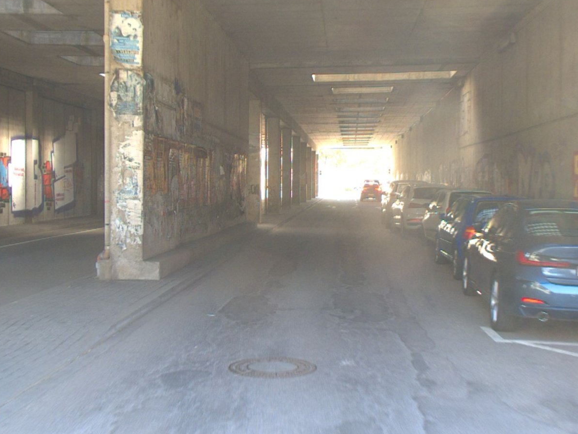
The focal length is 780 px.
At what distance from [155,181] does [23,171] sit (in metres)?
17.4

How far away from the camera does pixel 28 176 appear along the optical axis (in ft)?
92.6

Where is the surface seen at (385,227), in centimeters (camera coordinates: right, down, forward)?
(347, 36, 2805)

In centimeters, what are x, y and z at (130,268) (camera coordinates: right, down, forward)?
(-237, 74, 1176)

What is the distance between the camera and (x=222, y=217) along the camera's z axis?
1896cm

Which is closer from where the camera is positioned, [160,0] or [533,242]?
[533,242]

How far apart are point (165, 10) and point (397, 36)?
8649 millimetres

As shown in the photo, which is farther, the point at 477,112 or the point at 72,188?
the point at 72,188

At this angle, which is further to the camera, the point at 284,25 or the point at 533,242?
the point at 284,25

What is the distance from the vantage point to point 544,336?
8.21 m

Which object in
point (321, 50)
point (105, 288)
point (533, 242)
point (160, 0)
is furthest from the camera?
point (321, 50)

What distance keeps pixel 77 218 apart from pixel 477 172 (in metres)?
16.9

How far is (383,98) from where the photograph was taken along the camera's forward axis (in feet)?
115

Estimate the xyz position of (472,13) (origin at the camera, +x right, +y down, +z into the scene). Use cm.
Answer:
(417, -439, 1746)

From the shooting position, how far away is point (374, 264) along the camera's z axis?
51.2ft

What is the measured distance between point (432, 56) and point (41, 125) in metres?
15.0

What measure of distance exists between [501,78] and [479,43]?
1.25 meters

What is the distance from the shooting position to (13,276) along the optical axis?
13.5m

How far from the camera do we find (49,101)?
30.2 metres

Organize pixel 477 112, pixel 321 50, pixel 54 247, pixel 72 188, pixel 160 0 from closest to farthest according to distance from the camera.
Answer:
pixel 160 0, pixel 54 247, pixel 321 50, pixel 477 112, pixel 72 188

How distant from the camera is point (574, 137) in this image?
14.4 m

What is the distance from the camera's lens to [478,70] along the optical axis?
2431 centimetres

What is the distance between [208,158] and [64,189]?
55.4 feet
